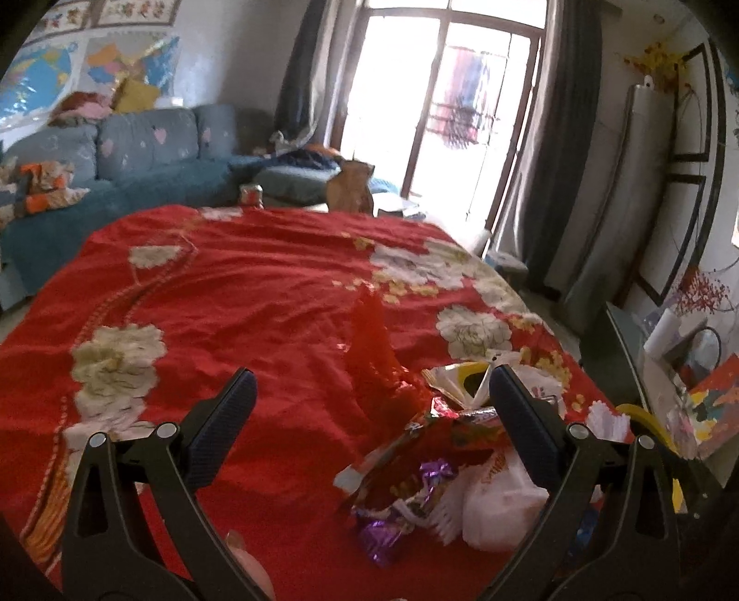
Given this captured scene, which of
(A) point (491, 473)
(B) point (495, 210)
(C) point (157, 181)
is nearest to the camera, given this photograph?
(A) point (491, 473)

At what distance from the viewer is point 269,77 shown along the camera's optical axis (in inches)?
87.95

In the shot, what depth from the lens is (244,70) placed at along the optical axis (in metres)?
2.104

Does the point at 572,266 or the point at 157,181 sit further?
the point at 572,266

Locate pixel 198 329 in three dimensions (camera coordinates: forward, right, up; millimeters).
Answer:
(258, -179, -36)

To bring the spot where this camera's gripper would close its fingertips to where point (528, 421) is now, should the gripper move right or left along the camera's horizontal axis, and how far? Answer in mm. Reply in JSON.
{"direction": "right", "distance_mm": 51}

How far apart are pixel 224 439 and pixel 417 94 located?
263.9cm

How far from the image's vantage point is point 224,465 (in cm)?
15.4

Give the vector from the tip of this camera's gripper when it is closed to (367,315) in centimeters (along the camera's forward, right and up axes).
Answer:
(3.2, -0.1, 2.3)

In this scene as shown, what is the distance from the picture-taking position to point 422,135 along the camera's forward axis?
210.2cm

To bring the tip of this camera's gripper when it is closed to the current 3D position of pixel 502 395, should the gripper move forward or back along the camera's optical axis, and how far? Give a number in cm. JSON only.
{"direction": "back", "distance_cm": 3.5}

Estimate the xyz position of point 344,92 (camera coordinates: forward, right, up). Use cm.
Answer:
(216.2, -22.9, 188.3)

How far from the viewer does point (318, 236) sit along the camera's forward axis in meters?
0.503

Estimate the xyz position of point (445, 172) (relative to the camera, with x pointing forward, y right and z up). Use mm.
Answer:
(2211, 647, 1037)

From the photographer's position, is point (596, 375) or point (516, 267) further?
point (516, 267)

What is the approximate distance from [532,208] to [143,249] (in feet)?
6.563

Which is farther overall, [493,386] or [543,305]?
[543,305]

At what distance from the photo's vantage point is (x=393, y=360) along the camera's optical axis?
0.601 ft

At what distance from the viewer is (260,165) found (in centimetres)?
178.2

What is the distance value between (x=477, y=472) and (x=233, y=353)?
0.230m

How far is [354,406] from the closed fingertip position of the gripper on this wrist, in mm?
110

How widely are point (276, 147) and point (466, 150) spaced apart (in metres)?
1.618

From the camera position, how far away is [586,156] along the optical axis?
135.7 cm

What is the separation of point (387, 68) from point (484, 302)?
2.570 m

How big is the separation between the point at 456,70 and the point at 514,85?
0.510 m

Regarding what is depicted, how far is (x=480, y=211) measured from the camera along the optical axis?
220.2 centimetres

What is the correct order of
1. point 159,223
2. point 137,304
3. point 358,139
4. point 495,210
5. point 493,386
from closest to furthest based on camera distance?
point 493,386 < point 137,304 < point 159,223 < point 495,210 < point 358,139
